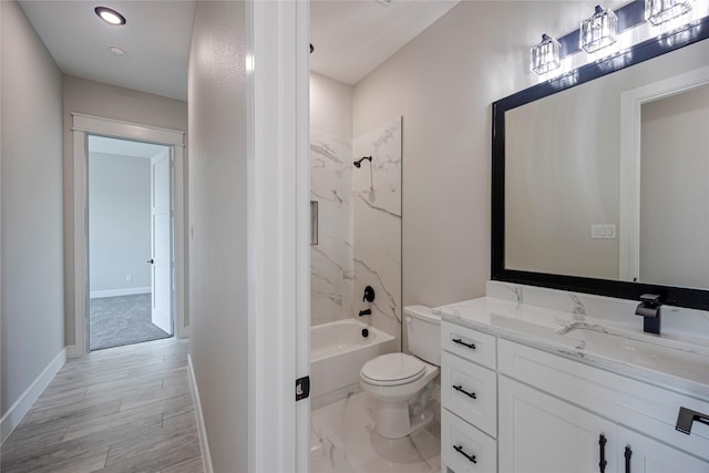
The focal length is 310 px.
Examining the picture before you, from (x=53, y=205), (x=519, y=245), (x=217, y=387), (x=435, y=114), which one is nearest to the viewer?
(x=217, y=387)

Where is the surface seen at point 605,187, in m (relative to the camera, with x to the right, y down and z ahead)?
(1.12, -0.22, 1.37)

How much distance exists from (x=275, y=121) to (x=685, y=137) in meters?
1.50

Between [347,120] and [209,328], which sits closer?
[209,328]

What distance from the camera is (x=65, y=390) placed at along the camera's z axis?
2.42m

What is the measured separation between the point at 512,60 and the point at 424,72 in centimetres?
70

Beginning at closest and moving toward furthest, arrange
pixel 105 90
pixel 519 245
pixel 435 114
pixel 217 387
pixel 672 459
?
1. pixel 672 459
2. pixel 217 387
3. pixel 519 245
4. pixel 435 114
5. pixel 105 90

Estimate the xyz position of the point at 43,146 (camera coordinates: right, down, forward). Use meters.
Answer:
(-2.47, -0.71, 2.46)

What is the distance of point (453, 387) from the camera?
1.47 m

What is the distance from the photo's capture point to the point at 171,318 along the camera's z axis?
11.8 feet

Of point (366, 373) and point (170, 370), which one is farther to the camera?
point (170, 370)

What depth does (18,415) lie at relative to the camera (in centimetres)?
200

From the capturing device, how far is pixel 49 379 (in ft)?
8.27

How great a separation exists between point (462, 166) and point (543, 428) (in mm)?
1446

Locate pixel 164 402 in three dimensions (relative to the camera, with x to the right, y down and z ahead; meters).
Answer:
(-1.39, 1.22, 2.27)

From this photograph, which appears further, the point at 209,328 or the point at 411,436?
the point at 411,436

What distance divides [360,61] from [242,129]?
2.23 metres

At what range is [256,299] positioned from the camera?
668mm

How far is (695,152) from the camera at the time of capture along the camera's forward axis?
1.13 metres

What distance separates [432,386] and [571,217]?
1.41 metres

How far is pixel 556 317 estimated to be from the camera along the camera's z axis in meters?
1.40

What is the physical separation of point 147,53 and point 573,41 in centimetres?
308

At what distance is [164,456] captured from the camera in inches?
68.1
